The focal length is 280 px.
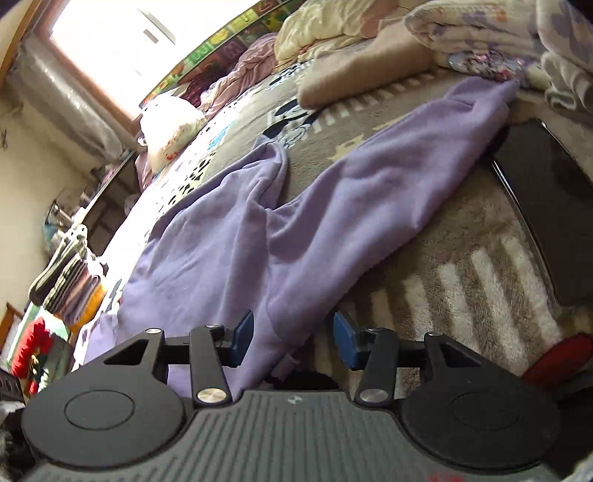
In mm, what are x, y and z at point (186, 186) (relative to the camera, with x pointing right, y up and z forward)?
(-266, 161, 647)

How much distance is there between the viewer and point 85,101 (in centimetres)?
146.8

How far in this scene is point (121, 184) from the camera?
82.81 inches

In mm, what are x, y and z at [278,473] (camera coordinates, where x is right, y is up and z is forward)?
(-3, -39, 37)

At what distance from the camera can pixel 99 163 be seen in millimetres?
1889

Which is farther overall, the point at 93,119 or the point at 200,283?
the point at 93,119

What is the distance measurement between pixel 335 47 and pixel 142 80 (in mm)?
1660

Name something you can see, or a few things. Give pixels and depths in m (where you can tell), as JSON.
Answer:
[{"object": "black tablet-like slab", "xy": [548, 200]}, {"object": "sleeve", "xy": [418, 156], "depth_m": 0.198}, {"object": "window", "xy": [111, 40]}]

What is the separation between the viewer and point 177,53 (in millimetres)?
1458

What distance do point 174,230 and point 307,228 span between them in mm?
310

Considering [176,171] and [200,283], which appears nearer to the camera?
[200,283]

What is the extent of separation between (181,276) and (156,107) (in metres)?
1.309

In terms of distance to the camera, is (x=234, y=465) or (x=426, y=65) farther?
(x=426, y=65)

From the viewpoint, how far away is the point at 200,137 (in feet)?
3.569

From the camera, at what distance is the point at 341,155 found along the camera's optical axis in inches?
11.87

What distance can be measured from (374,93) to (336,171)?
8.83 inches

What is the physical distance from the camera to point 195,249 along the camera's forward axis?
1.227ft

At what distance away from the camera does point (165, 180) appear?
1.004 meters
